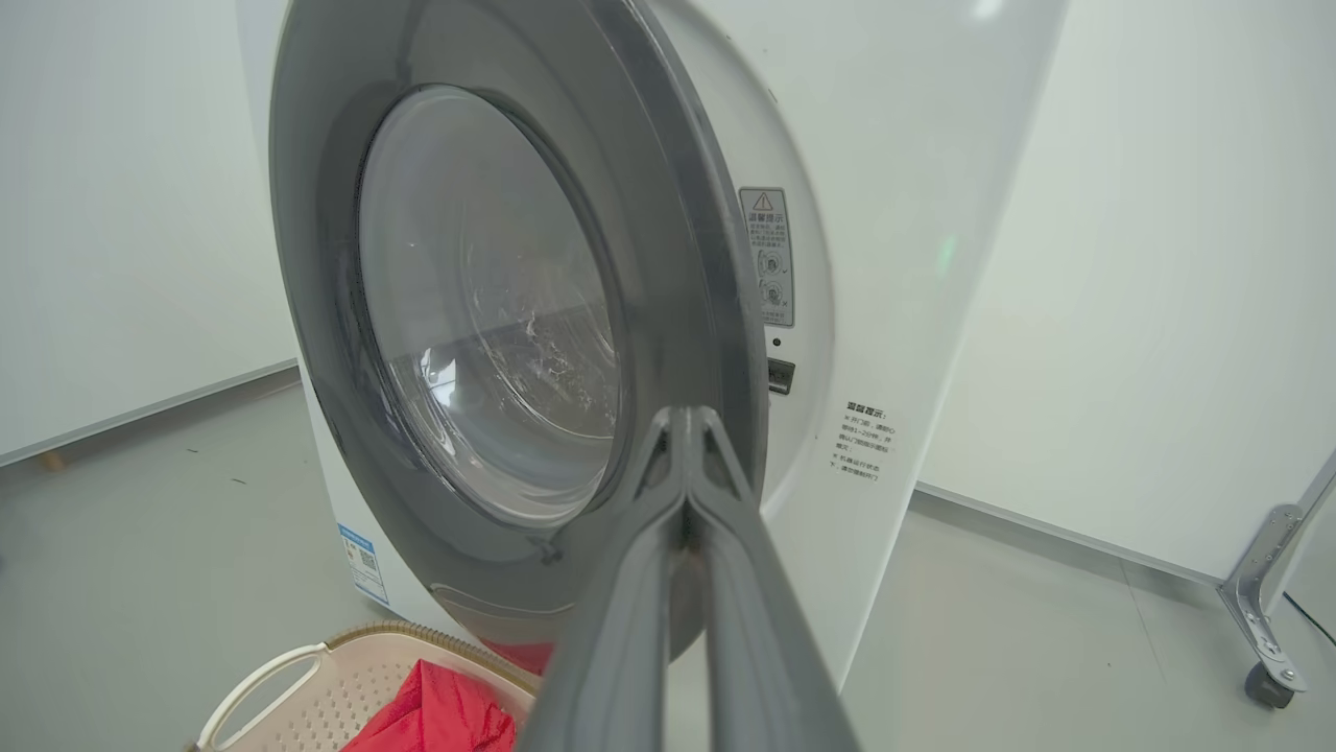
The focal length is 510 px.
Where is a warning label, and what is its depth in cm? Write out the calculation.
Location: (763, 200)
Edges: (760, 188), (786, 326)
Apparent span = √((786 - 760)² + (326 - 188)²) = 140 px
Physical span ≈ 7.4 cm
Depth = focal length × physical span / apparent span = 510 × 7.4 / 140 = 27.0 cm
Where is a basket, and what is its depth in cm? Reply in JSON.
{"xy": [317, 713], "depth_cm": 41.6}
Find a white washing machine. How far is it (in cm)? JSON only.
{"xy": [638, 207], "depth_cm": 16.6}
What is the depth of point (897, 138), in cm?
21.8
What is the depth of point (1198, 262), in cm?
59.0
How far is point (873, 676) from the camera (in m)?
0.600
